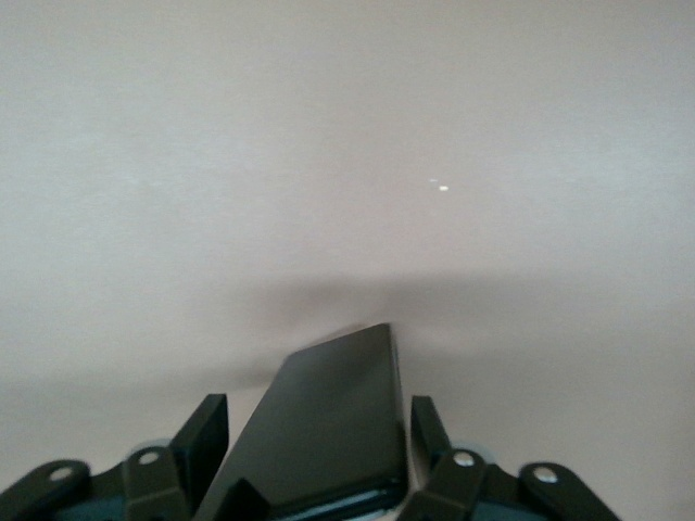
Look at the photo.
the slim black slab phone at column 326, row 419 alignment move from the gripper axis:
Right: 0 cm, then down: 1 cm
